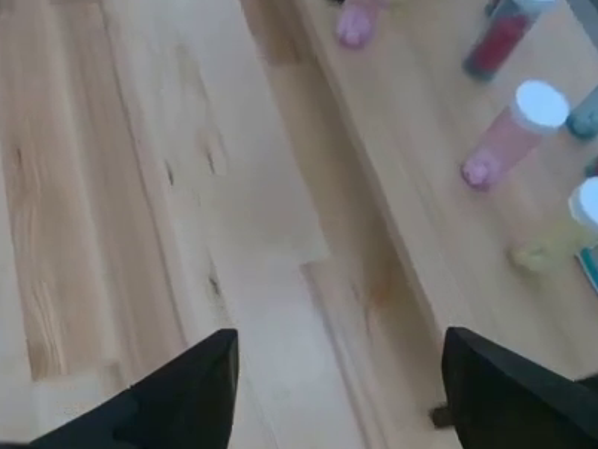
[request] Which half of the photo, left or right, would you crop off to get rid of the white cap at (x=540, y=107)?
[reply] Right
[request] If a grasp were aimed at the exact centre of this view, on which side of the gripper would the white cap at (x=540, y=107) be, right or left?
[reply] Right
